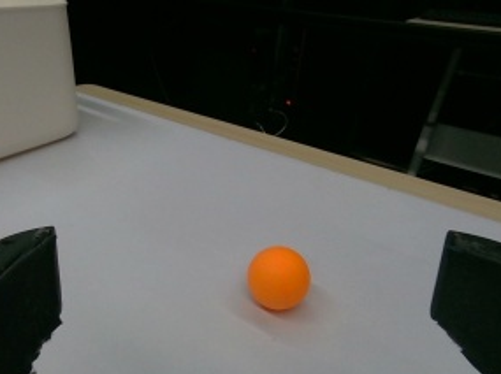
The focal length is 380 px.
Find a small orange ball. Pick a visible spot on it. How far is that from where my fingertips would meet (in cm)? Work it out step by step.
Where the fingertips would meet: at (236, 239), depth ~ 11.2 cm
Small orange ball: at (278, 267), depth ~ 22.6 cm
Forward = object depth - fingertip depth = 22.6 - 11.2 = 11.4 cm
Right of the fingertips ~ 3.4 cm
Down from the fingertips ~ 2.5 cm
Total distance = sqrt(forward**2 + right**2 + down**2) = sqrt(11.4**2 + 3.4**2 + 2.5**2) = 12.2 cm
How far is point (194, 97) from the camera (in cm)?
148.5
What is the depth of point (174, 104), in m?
1.502
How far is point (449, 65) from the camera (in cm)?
146.4
